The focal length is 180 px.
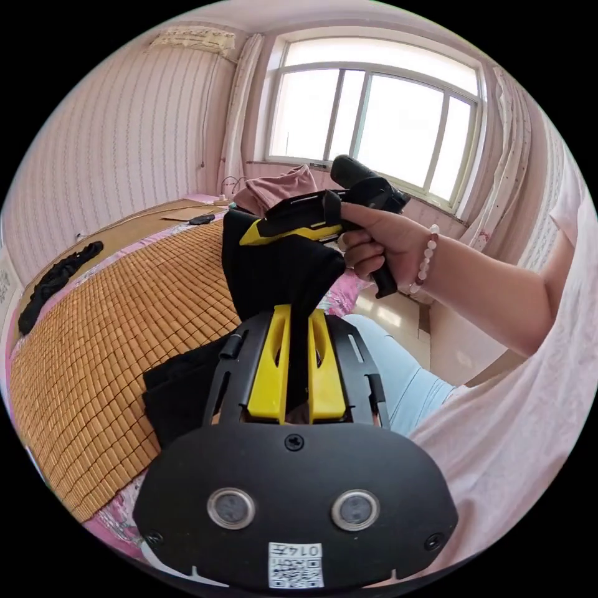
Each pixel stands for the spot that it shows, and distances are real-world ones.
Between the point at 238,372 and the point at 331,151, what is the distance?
208.3 cm

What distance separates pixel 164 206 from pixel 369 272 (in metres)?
2.037

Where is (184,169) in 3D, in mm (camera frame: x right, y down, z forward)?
(-1308, -1514, 1321)

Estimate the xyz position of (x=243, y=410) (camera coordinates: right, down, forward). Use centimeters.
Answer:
(-2.3, 4.2, 6.0)

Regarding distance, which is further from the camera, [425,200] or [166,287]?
[425,200]

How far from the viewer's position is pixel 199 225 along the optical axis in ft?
2.941

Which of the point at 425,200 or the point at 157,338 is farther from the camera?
the point at 425,200

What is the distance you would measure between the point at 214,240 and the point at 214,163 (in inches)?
68.82

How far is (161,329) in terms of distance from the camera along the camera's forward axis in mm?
377

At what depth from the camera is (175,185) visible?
1.362 m

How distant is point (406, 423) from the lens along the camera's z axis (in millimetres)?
198

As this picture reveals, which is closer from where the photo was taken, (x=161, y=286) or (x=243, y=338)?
(x=243, y=338)

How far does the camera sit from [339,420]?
0.199ft

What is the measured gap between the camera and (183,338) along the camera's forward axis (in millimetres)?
372

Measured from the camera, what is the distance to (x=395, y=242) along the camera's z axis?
0.154 metres

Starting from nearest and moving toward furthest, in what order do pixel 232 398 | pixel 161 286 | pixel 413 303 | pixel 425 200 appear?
pixel 232 398 < pixel 161 286 < pixel 425 200 < pixel 413 303

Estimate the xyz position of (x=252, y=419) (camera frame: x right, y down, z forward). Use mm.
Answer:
(-20, 46, 60)

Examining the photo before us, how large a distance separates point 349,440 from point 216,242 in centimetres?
89.6

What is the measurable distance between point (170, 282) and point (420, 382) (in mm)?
750

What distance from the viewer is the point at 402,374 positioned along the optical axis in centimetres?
27.8

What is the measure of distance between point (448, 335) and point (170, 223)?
7.247 feet

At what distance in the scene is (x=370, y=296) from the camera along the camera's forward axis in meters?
1.641

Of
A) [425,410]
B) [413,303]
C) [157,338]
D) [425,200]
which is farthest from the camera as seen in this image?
[413,303]
